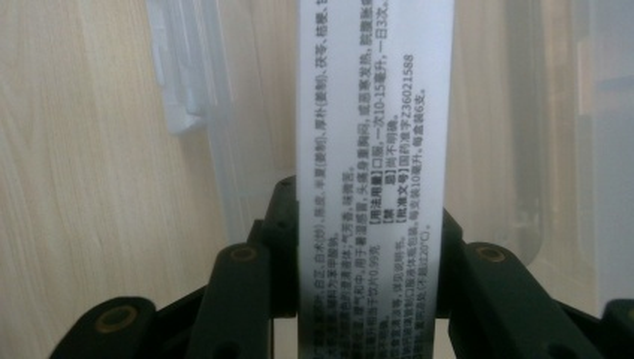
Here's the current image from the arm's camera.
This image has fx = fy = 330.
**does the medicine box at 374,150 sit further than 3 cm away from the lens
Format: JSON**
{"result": true}

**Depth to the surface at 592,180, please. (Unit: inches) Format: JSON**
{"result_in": 8.8}

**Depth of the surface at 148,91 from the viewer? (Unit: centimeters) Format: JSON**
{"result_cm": 20.5}

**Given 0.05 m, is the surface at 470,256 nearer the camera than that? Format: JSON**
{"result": false}

